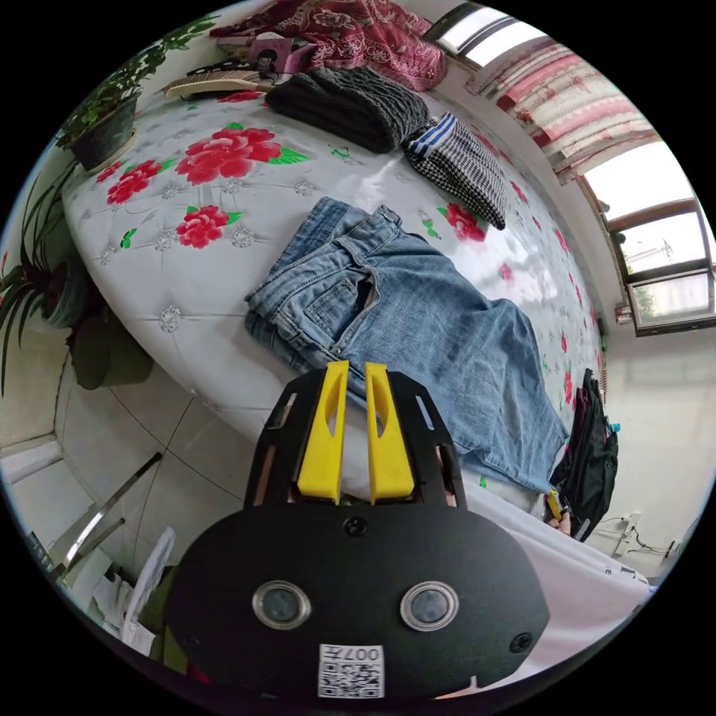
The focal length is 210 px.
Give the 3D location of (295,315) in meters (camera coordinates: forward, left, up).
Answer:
(0.219, 0.072, 0.052)

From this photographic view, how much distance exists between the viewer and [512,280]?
51.3cm

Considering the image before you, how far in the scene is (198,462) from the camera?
2.857ft

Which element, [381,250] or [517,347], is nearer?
[381,250]

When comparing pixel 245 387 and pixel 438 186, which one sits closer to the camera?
pixel 245 387

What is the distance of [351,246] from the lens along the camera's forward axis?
0.263 metres

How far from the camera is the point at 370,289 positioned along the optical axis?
273 millimetres

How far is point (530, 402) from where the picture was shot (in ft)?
1.536

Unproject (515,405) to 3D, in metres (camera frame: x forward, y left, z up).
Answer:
(0.421, -0.374, -0.100)

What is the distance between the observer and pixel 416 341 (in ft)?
1.000

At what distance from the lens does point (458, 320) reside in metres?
0.348

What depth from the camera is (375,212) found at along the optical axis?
280mm

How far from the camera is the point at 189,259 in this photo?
21.9 cm

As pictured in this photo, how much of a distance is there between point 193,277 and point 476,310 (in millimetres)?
473

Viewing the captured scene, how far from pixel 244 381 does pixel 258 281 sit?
0.137 meters

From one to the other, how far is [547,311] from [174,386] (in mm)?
1769

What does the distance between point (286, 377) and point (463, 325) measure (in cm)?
30.8

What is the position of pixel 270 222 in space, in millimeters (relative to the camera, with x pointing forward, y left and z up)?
(270, 144, 223)

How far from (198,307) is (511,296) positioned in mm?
716

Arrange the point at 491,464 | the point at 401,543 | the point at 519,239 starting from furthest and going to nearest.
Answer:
the point at 519,239 > the point at 491,464 > the point at 401,543

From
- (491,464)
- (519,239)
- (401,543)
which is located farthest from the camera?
(519,239)

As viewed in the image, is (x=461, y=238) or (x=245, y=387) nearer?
(x=245, y=387)

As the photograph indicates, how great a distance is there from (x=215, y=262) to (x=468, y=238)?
1.830 ft
